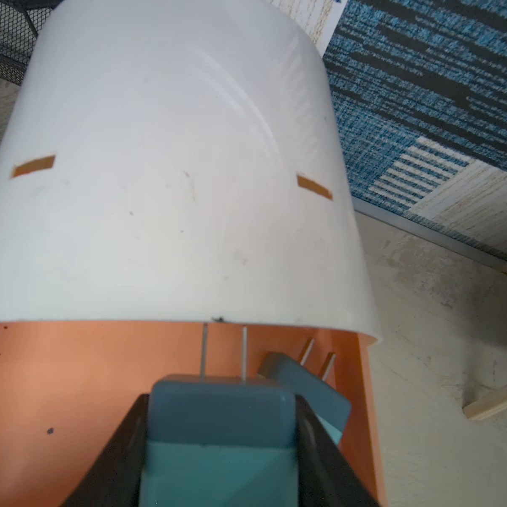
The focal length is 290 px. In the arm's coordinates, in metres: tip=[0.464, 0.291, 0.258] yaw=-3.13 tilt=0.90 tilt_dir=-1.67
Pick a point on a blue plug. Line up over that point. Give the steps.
Blue plug: pixel (217, 438)
Spot straight below the gripper: (222, 413)
Error right in the image ≈ -0.003 m
Error up in the image ≈ -0.005 m
Image right, in the arm's axes = (cos(yaw), sin(yaw)) = (cos(-3.13), sin(-3.13)) = (-1.000, -0.012)
Image up, in the arm's axes = (-sin(yaw), cos(yaw)) = (0.012, -1.000)
Move = error right × image right + error up × image up = -0.003 × (-1.000, -0.012) + (-0.005) × (0.012, -1.000) = (0.003, 0.005) m
Goal = tip + move = (0.464, 0.291) + (0.003, 0.005) = (0.467, 0.296) m
Length of the move = √(0.003² + 0.005²) = 0.006 m
Already lined up (within 0.02 m)? 0.006 < 0.02, so yes
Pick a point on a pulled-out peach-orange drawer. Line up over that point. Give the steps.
Pulled-out peach-orange drawer: pixel (65, 386)
Spot straight below the gripper: (222, 413)
Error right in the image ≈ -0.073 m
Error up in the image ≈ 0.008 m
Image right, in the arm's axes = (cos(yaw), sin(yaw)) = (cos(-3.13), sin(-3.13)) = (-1.000, -0.012)
Image up, in the arm's axes = (-sin(yaw), cos(yaw)) = (0.012, -1.000)
Move = error right × image right + error up × image up = -0.073 × (-1.000, -0.012) + 0.008 × (0.012, -1.000) = (0.073, -0.007) m
Goal = tip + move = (0.464, 0.291) + (0.073, -0.007) = (0.537, 0.284) m
Length of the move = √(0.073² + (-0.007)²) = 0.073 m
Already lined up (within 0.02 m)? 0.073 ≥ 0.02, so no
